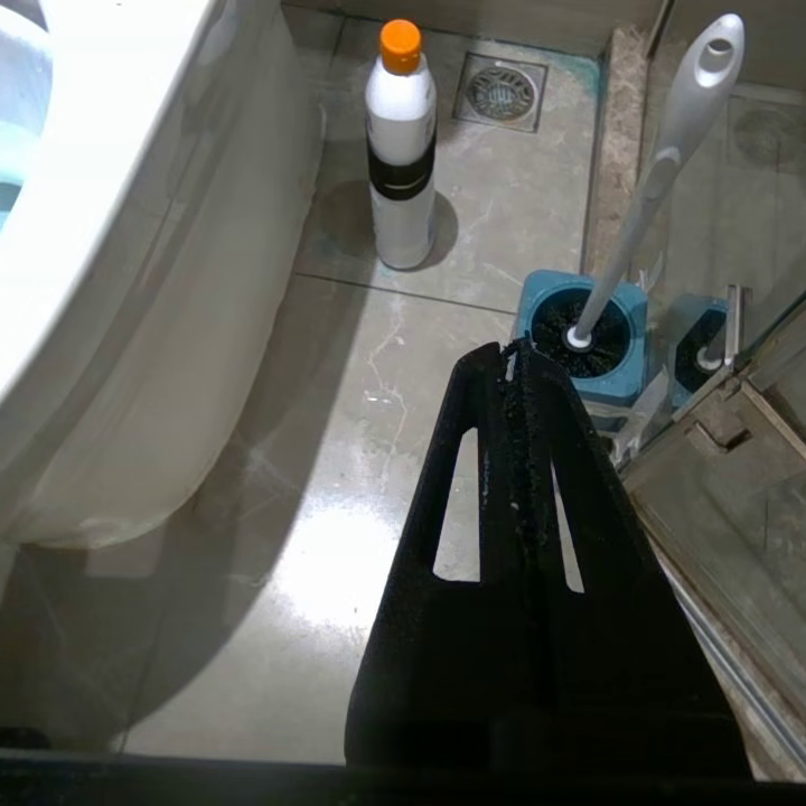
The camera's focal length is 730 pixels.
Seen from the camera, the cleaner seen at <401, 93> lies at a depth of 0.564 meters.
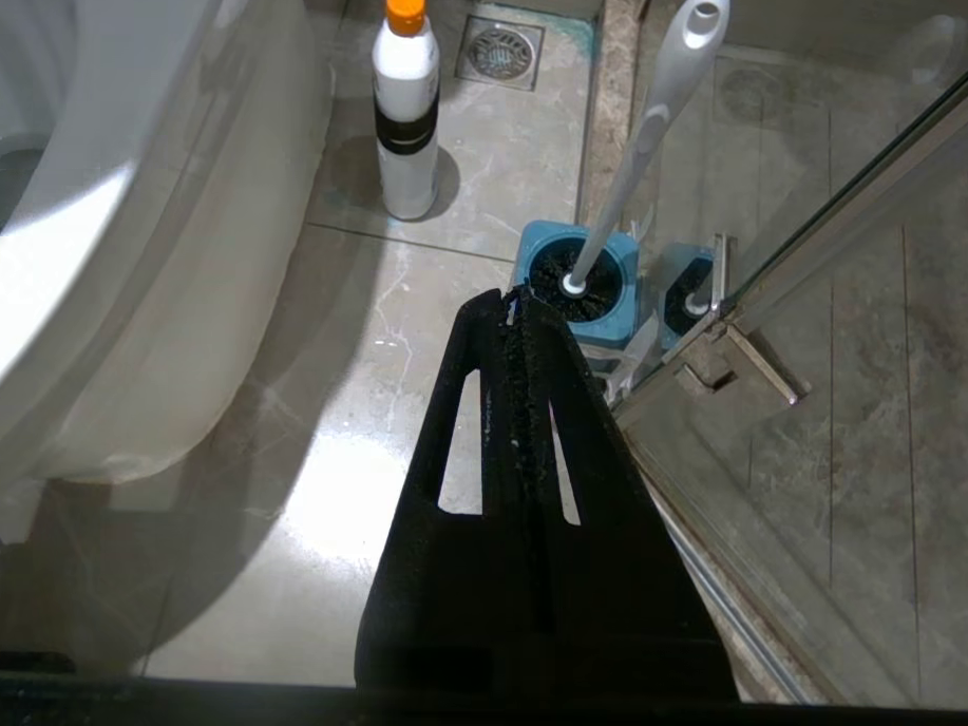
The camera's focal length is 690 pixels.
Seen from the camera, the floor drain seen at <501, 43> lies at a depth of 0.862 meters.
